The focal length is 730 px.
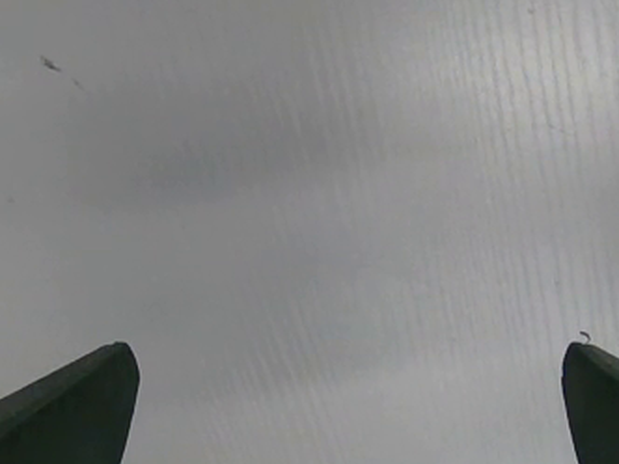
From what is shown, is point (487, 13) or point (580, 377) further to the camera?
point (487, 13)

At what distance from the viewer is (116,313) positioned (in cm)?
27.7

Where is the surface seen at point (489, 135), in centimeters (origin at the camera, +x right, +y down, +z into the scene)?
(6.3, -3.4, 25.4)

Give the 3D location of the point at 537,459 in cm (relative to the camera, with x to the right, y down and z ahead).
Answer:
(9.1, 9.0, 28.0)

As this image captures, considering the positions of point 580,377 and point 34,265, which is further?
point 34,265

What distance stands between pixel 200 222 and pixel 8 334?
0.087 meters

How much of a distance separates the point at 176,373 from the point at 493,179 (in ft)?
0.456

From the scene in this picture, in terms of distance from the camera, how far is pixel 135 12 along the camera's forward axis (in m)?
0.253

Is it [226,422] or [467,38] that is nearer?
[467,38]

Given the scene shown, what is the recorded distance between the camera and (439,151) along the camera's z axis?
25.6cm

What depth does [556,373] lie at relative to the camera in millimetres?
272

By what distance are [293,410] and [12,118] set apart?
14.7 centimetres

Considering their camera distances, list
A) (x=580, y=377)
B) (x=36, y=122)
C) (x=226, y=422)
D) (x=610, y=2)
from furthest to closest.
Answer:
(x=226, y=422) → (x=36, y=122) → (x=610, y=2) → (x=580, y=377)

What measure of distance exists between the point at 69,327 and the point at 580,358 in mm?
202

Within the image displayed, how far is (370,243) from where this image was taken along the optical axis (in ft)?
0.870

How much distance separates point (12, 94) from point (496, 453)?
0.732 ft

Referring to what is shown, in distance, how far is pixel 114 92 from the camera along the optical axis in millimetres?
259

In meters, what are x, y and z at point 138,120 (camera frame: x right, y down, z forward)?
(-0.059, -0.039, 0.261)

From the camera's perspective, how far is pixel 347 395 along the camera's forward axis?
27.9cm

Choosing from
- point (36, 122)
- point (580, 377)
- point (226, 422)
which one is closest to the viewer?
point (580, 377)

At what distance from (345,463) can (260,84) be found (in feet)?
0.487

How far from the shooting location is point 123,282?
27.4 cm

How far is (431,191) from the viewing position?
10.22 inches
